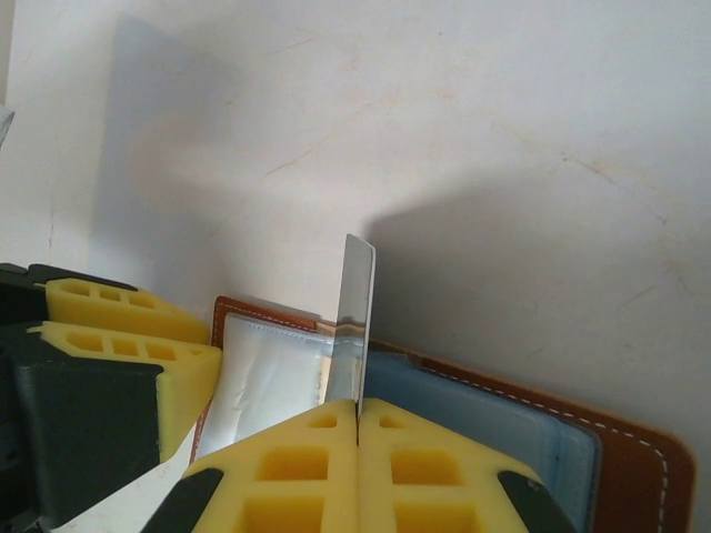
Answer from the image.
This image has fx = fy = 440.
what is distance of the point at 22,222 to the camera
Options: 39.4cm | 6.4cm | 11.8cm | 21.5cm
39.4cm
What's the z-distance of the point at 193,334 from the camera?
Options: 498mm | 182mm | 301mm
182mm
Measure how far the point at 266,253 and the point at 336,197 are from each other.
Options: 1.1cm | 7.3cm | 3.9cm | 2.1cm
3.9cm
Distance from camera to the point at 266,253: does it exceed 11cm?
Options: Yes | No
Yes
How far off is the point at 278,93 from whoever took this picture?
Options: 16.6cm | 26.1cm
16.6cm
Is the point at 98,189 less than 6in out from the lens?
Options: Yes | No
No
